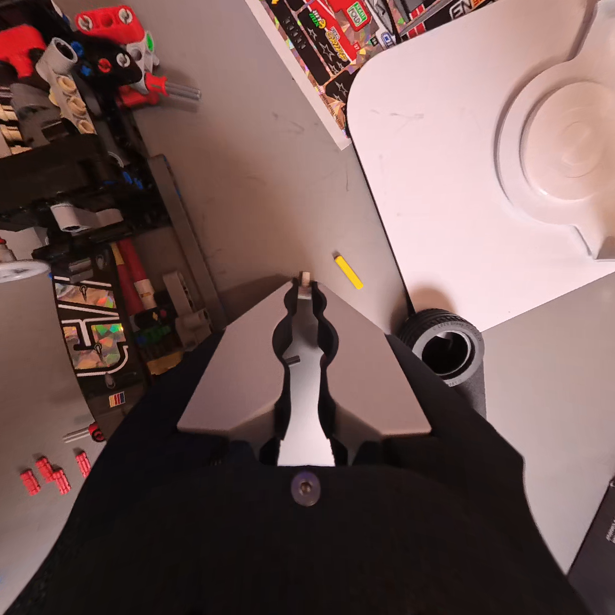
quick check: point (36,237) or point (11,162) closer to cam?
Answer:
point (11,162)
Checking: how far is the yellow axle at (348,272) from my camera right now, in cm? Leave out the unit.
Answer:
15.2
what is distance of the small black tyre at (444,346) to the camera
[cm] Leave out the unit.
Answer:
16.4
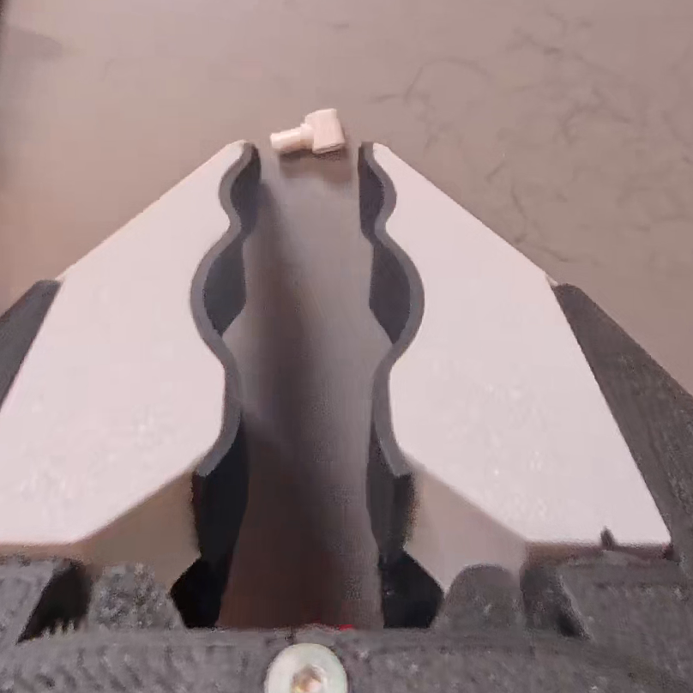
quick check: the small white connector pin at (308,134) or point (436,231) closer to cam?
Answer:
point (436,231)
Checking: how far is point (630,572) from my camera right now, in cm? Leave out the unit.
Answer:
6.8
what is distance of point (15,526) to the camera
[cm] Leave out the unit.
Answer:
6.8
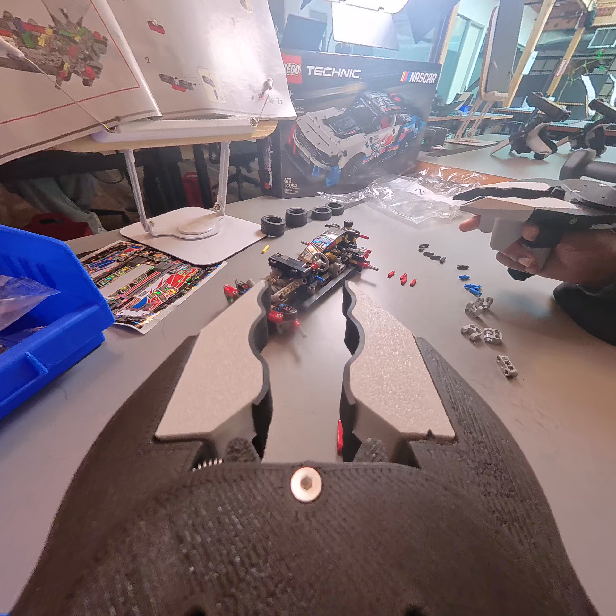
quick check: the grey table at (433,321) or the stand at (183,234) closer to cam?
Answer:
grey table
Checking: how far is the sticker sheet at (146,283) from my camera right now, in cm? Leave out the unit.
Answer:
34.0
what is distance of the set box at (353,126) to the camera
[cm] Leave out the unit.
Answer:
58.4
